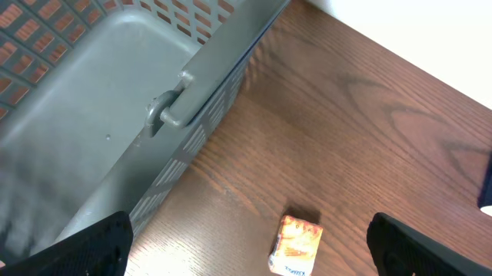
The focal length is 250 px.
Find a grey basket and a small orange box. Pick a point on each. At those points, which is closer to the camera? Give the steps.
Grey basket: at (184, 84), depth ≈ 16.8 cm
Small orange box: at (296, 244), depth ≈ 32.5 cm
Compare the depths: 16.8 < 32.5
Closer to the camera: grey basket
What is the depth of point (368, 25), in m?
0.409
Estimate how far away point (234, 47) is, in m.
0.175
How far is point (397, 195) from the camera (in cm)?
37.9
